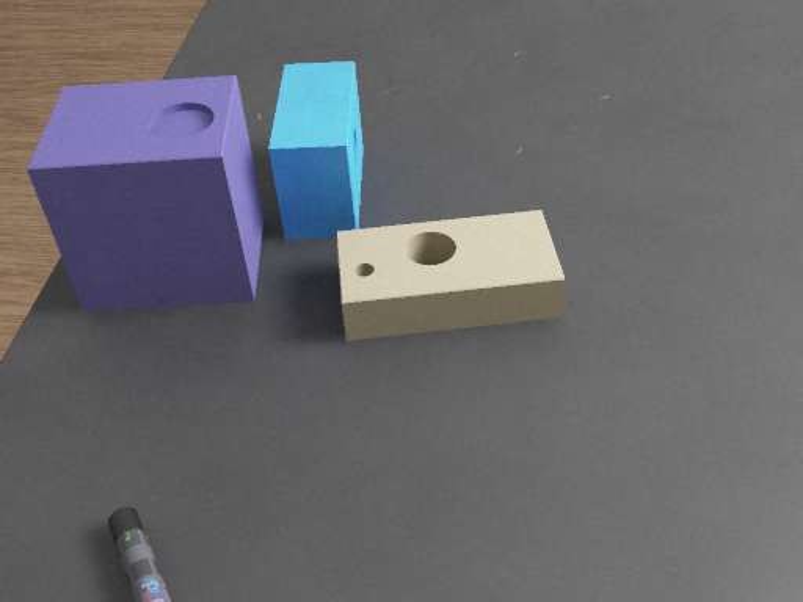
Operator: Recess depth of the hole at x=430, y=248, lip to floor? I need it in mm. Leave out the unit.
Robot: 15
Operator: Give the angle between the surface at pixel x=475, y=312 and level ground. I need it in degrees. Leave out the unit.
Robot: 90
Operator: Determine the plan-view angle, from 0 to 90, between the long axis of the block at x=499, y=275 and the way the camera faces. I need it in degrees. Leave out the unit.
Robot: 87
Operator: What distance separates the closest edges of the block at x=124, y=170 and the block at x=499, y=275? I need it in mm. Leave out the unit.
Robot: 34
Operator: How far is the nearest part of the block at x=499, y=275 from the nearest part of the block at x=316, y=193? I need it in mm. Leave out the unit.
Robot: 19
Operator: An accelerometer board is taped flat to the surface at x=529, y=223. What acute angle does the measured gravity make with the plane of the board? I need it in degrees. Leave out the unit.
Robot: 90
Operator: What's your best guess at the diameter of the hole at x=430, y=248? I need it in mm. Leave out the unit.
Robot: 20
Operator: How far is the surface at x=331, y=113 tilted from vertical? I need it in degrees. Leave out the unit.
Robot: 90
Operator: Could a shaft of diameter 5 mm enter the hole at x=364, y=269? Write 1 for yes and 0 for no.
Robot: 1
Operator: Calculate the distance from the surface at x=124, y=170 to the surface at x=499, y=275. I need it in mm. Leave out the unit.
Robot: 139
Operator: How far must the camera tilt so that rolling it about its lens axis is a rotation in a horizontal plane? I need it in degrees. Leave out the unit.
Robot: 46
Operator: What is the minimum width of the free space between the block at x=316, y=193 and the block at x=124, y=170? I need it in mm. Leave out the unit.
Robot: 10
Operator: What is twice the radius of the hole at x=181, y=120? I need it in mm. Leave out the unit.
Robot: 24
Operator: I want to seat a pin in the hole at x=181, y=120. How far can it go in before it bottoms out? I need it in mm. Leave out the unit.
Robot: 3
